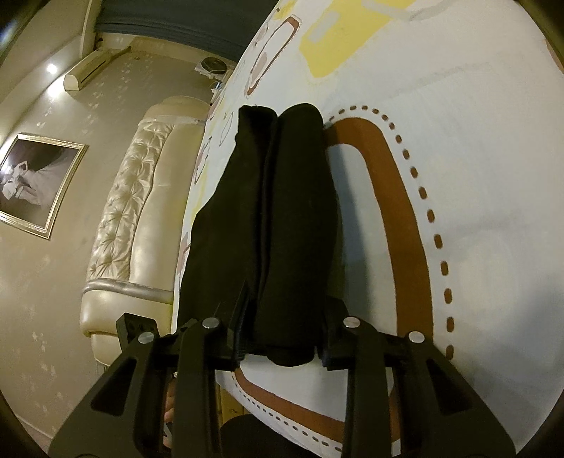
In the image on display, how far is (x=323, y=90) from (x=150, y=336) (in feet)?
0.73

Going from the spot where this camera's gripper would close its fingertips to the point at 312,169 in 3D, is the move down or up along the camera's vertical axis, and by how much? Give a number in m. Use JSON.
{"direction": "up", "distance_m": 0.066}

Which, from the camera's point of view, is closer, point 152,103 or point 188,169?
point 188,169

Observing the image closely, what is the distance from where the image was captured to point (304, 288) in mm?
85

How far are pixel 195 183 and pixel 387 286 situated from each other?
108.2cm

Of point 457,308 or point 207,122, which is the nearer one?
point 457,308

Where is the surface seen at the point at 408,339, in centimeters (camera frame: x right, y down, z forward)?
(4.7, 4.1, 6.3)

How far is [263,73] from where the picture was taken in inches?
15.56

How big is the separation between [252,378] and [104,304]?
3.489 feet

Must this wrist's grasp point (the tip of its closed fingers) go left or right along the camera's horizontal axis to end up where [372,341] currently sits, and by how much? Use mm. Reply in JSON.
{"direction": "right", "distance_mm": 30}

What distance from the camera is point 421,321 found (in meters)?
0.07

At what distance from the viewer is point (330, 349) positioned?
65 millimetres

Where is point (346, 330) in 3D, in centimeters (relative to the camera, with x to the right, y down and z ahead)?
(2.3, 3.8, 7.1)

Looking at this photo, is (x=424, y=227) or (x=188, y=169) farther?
(x=188, y=169)

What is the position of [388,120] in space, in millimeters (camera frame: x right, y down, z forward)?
(63, -64, 107)

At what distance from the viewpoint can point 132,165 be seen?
1155 millimetres

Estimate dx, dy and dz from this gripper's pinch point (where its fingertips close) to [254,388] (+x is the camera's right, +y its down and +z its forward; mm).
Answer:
(-29, 126, 45)

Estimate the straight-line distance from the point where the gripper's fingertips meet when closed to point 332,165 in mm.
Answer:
89

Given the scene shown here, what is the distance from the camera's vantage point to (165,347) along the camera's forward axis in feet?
0.21

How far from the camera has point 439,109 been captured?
3.00 inches

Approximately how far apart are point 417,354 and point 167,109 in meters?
1.88

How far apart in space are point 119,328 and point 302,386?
303 millimetres

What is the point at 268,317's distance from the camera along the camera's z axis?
0.272ft

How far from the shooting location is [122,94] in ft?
4.88

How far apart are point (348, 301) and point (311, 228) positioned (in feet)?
0.16

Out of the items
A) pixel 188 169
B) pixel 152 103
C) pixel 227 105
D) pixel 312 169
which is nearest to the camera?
pixel 312 169

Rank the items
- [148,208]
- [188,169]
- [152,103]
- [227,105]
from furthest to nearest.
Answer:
[152,103] > [188,169] > [148,208] > [227,105]
